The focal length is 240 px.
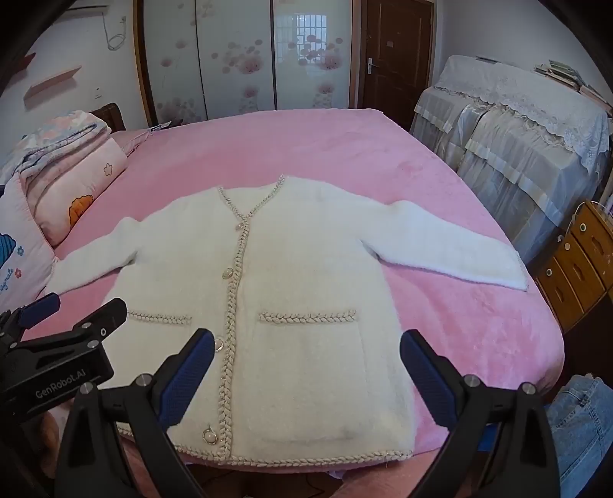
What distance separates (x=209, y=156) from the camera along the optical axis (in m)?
0.824

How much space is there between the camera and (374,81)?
2082mm

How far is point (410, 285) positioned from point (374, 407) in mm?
221

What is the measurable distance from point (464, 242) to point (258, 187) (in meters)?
0.536

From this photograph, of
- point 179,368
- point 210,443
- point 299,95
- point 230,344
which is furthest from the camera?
point 299,95

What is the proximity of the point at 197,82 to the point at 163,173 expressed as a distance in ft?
5.539

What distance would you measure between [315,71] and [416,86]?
1.434m

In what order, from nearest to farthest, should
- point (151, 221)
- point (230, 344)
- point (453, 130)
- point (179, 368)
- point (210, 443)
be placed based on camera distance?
point (179, 368) < point (210, 443) < point (230, 344) < point (151, 221) < point (453, 130)

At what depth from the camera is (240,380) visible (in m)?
0.277

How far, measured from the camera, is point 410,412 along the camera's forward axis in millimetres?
246

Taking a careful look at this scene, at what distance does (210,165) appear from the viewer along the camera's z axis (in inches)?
29.58

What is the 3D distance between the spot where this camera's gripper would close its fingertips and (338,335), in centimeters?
20.7

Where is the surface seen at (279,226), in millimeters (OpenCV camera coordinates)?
(-58, -79, 484)

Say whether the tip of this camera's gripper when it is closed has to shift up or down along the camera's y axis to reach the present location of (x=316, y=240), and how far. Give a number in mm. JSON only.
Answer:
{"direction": "up", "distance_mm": 81}

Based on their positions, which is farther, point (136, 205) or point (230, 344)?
point (136, 205)

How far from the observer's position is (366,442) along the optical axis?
0.742 feet

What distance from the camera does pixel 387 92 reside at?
217.8cm

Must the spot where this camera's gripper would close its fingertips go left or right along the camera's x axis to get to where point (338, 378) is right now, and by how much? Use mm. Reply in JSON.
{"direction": "right", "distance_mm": 40}

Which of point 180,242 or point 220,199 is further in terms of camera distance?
point 220,199

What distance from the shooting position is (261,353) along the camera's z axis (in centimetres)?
30.3

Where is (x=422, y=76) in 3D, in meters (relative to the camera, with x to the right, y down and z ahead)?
(1.428, -2.311, 1.943)

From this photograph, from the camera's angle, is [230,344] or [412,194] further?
[412,194]

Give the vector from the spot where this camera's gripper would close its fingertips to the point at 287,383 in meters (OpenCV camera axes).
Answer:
(-0.027, 0.118, 0.148)

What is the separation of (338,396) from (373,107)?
119.92 inches

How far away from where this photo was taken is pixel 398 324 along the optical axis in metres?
0.330

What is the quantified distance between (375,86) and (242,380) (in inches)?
120.77

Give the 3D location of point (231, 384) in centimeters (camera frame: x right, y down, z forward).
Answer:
(-10.0, 16.1, 27.3)
